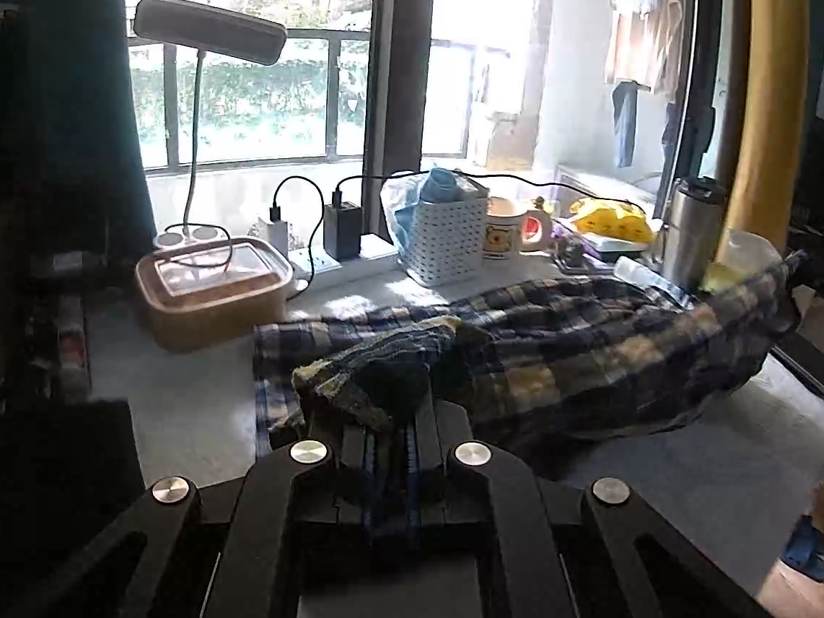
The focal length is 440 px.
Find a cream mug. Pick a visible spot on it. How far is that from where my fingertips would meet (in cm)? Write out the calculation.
Where the fingertips would meet: pixel (389, 369), depth ≈ 13.1 cm
Cream mug: pixel (508, 216), depth ≈ 59.9 cm
Forward = object depth - fingertip depth = 59.9 - 13.1 = 46.8 cm
Right of the fingertips ≈ 16.4 cm
Down from the fingertips ≈ -8.6 cm
Total distance = √(forward² + right² + down²) = √(46.8² + 16.4² + (-8.6)²) = 50.3 cm
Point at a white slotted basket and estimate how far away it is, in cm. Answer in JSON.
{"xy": [448, 233], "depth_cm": 54.8}
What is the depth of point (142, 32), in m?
0.331
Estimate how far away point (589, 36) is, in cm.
185.7
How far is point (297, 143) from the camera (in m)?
2.079
